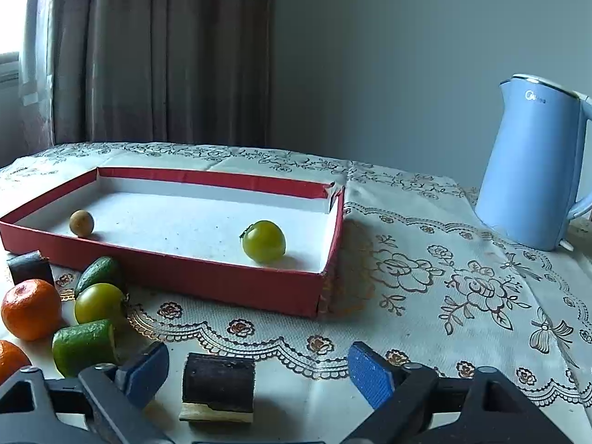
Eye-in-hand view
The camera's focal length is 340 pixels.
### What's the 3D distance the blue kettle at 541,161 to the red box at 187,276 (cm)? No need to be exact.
45

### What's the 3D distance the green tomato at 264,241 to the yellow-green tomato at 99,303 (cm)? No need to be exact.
14

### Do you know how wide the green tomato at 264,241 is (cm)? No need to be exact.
4

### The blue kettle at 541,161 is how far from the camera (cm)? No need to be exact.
32

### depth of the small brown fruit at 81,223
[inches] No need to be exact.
12

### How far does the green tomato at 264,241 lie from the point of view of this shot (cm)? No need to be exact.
27

